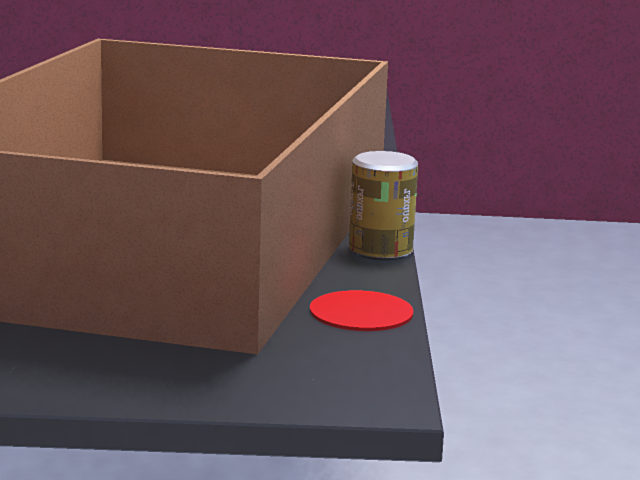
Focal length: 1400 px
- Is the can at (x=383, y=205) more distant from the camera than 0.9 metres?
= yes
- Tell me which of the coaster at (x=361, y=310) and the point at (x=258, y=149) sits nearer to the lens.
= coaster at (x=361, y=310)
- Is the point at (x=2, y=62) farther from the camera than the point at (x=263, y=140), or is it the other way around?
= point at (x=2, y=62)
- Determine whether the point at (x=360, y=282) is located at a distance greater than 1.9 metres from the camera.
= no
